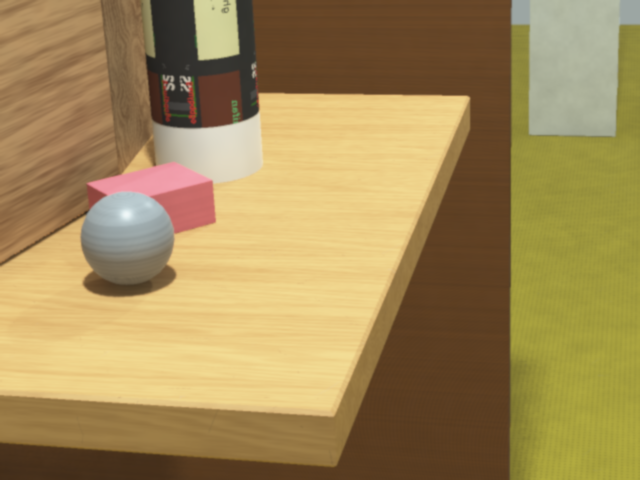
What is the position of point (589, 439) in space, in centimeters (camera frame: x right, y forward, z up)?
(46.6, 237.3, -34.5)

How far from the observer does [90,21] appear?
2.878 feet

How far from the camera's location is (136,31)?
3.325ft

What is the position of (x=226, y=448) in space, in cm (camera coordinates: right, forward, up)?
(-4.4, 65.2, -9.9)

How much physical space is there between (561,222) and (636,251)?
248 millimetres

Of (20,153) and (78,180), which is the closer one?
(20,153)

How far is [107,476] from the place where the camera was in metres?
1.652

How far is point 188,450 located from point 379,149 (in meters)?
0.394

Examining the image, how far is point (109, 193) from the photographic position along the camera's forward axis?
2.779 ft

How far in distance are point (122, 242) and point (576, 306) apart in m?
2.234

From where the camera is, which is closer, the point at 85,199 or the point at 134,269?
the point at 134,269

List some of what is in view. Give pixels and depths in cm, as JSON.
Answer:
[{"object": "ball", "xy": [127, 238], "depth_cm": 75.4}]

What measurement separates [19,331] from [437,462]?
88.8cm

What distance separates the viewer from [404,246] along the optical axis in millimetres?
823

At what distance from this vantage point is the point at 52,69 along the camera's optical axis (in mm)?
845

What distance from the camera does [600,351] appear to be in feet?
8.812

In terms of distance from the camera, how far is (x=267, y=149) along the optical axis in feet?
3.318

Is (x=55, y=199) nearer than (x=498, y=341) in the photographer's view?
Yes
